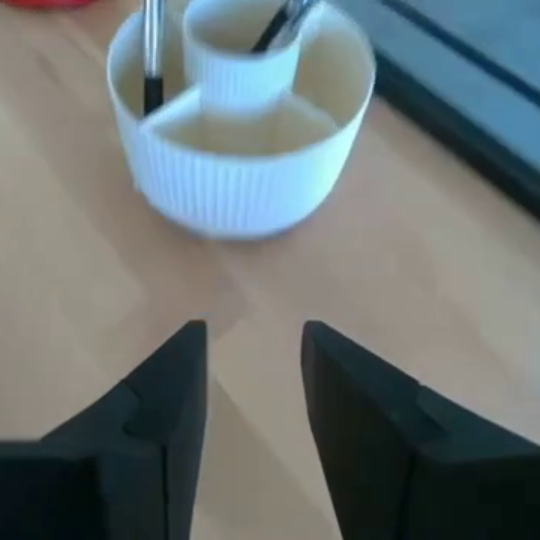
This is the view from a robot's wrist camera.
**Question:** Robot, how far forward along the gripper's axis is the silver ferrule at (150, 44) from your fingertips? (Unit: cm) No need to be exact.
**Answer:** Still 23 centimeters.

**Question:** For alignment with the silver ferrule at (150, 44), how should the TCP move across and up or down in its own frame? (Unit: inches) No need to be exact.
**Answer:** Move the gripper 2 inches to the left and 3 inches up.

